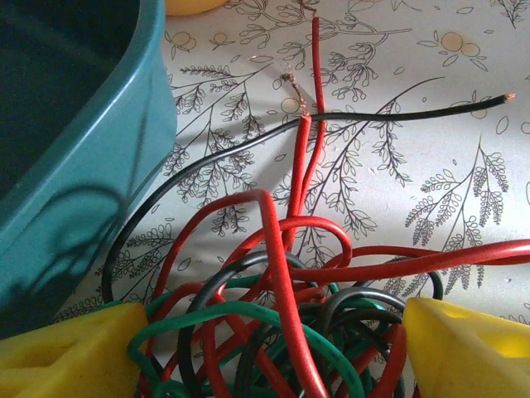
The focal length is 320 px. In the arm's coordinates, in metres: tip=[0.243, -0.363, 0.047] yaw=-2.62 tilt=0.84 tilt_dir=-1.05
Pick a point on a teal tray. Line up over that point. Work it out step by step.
Teal tray: pixel (74, 141)
Where the gripper would land: (274, 317)
Error right in the picture ≈ -0.044 m
Error up in the picture ≈ 0.036 m
Picture right, in the arm's axes = (cos(yaw), sin(yaw)) = (cos(-2.62), sin(-2.62)) = (-0.867, -0.498)
Picture up, in the arm's axes = (-sin(yaw), cos(yaw)) = (0.498, -0.867)
Move = error right · picture right + error up · picture up = -0.044 · (-0.867, -0.498) + 0.036 · (0.498, -0.867) = (0.056, -0.009) m
New position = tip + move = (0.243, -0.363) + (0.056, -0.009) = (0.299, -0.372) m
Distance to move = √(0.056² + (-0.009)²) = 0.057 m
Lined up to begin with (within 0.02 m)? 0.057 ≥ 0.02, so no
